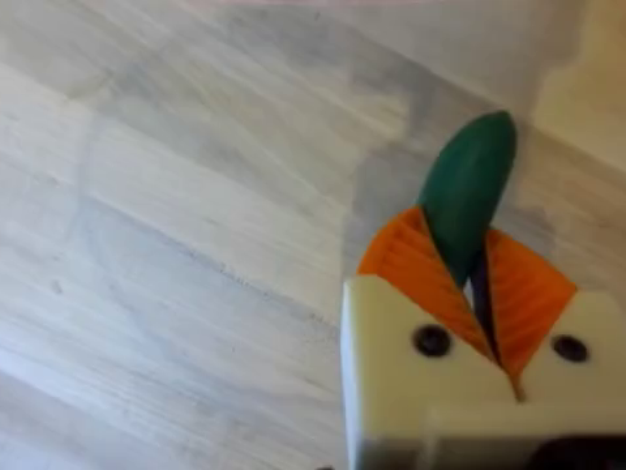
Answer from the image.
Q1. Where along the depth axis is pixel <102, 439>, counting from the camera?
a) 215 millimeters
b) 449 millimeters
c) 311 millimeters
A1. c) 311 millimeters

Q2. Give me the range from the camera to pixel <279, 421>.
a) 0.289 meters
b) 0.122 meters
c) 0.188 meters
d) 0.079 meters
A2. a) 0.289 meters

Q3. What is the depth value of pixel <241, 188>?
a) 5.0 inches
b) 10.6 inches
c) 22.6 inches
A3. b) 10.6 inches

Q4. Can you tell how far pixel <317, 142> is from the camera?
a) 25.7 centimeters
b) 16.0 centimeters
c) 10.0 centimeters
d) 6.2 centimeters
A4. a) 25.7 centimeters

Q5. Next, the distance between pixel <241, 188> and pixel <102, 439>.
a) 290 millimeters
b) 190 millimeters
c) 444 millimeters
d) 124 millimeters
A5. b) 190 millimeters

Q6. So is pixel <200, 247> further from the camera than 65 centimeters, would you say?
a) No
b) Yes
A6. a) No

